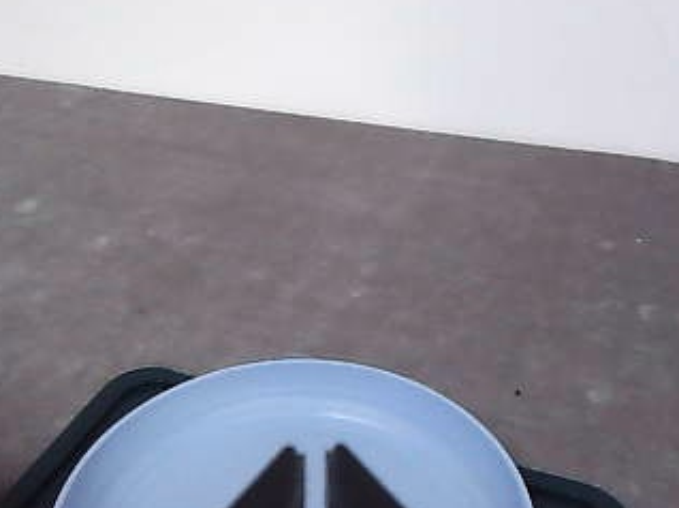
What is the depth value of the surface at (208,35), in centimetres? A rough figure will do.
81cm
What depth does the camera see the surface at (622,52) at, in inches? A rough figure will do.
28in
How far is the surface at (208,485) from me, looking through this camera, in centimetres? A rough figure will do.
45cm
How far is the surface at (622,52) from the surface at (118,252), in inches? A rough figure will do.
15in
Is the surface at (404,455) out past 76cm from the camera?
no
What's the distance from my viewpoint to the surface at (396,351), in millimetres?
544mm
